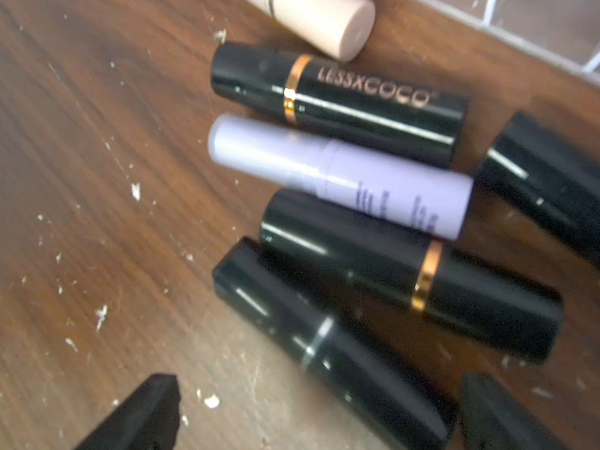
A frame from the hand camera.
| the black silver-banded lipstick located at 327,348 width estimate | 0.7 inches |
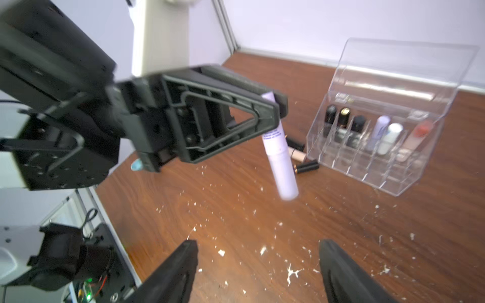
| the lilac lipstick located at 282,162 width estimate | 0.7 inches |
